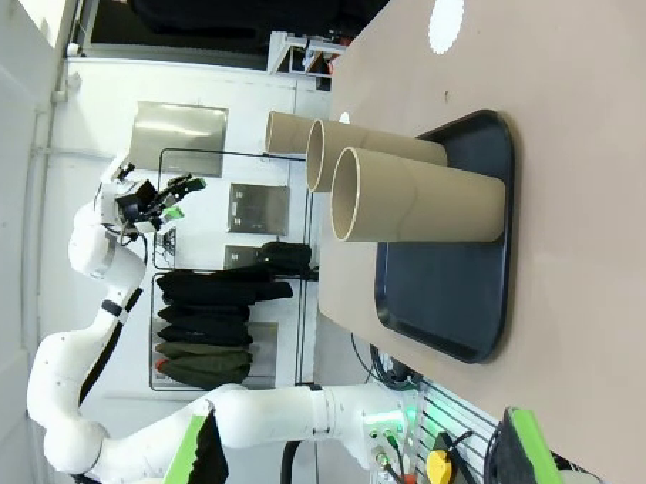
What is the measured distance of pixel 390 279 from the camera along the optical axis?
76.0 cm

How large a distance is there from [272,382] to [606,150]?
411.4 centimetres

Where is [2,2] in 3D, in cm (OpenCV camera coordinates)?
(-209.3, -158.9, 265.4)

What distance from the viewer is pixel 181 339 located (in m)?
3.845

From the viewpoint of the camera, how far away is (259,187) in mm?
4275

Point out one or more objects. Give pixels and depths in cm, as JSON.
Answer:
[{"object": "tray cups", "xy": [417, 200], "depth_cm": 44.3}, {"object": "coaster", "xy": [448, 16], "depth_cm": 61.4}]

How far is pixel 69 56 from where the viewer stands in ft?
13.294

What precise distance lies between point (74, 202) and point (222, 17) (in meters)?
2.462

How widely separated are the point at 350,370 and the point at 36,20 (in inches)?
151.64

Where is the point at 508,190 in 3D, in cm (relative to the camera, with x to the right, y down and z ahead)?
(17.4, -5.1, 46.5)

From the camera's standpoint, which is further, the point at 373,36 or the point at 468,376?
the point at 373,36

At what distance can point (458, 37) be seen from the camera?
0.590 meters

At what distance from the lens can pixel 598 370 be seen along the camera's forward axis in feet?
1.118

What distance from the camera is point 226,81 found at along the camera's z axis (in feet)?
14.071

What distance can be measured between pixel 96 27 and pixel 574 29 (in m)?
4.819

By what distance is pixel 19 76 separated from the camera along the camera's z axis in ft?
10.468

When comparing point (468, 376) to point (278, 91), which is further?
point (278, 91)

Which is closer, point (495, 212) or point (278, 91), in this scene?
point (495, 212)
